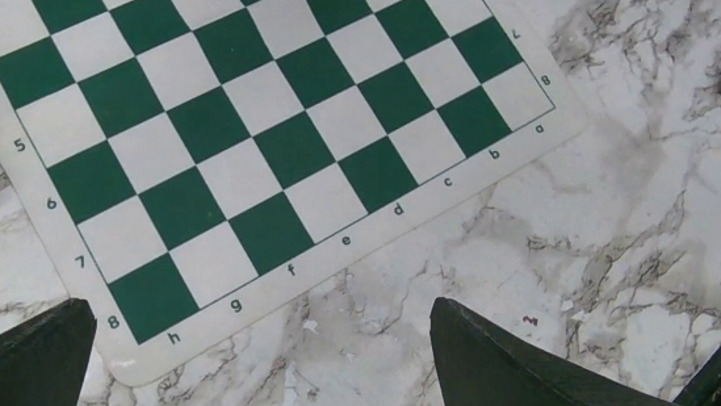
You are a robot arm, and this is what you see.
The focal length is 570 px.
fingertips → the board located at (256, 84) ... 0.22 m
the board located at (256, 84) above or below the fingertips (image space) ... above
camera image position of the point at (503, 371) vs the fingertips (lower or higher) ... lower
